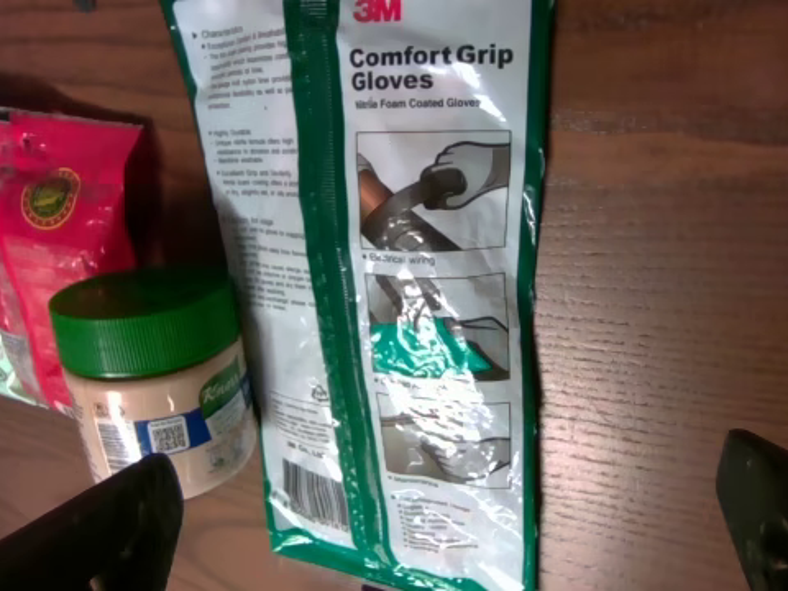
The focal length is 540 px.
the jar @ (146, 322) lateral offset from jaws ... 10.1 centimetres to the left.
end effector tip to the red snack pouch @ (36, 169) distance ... 23.5 centimetres.
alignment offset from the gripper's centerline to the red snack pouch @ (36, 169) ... 17.4 centimetres to the left, 2.5 centimetres up.
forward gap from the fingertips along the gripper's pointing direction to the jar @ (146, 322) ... 9.2 centimetres.
